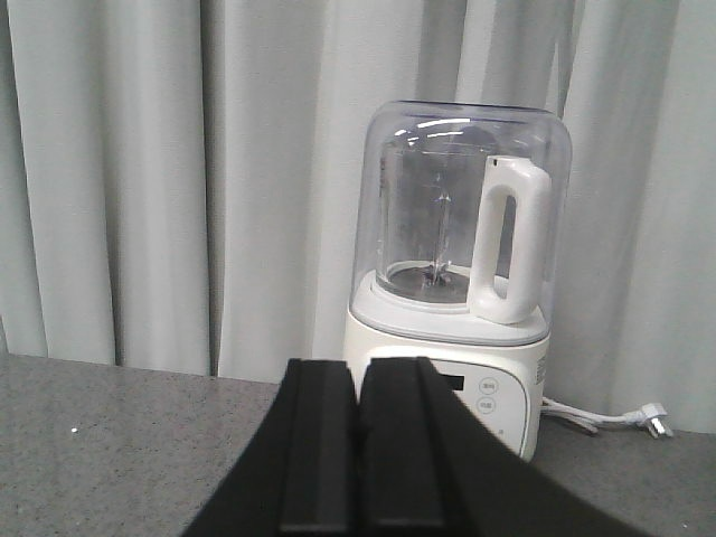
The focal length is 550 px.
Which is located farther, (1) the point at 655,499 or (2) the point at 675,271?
(2) the point at 675,271

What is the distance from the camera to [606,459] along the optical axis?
0.609 m

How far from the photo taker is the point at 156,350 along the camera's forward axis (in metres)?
0.745

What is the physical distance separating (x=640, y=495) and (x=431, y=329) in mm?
282

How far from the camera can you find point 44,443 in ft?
1.930

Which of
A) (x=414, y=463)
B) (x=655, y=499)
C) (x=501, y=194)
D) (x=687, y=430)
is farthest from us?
(x=687, y=430)

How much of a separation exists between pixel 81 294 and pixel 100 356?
0.294 feet

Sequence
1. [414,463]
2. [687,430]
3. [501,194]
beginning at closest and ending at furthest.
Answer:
[414,463] → [501,194] → [687,430]

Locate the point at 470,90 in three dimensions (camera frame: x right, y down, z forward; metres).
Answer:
(0.126, -0.179, 0.619)

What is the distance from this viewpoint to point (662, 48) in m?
0.603

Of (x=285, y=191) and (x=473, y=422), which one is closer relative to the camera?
(x=473, y=422)

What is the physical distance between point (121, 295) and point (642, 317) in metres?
0.659

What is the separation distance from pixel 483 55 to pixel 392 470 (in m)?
0.597

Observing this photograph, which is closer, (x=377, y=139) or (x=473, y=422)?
(x=473, y=422)

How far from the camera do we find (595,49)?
0.587 m

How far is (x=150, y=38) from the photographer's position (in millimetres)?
626

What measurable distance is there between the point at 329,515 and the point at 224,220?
25.58 inches

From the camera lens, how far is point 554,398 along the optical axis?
0.687 metres

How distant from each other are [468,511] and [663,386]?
28.18 inches

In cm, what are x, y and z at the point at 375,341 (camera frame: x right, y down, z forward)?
(1.6, 8.3, 50.5)

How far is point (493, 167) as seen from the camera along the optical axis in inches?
19.65

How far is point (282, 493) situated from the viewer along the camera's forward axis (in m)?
0.071

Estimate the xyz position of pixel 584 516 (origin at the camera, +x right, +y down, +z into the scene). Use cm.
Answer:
(2.6, 3.1, 6.5)
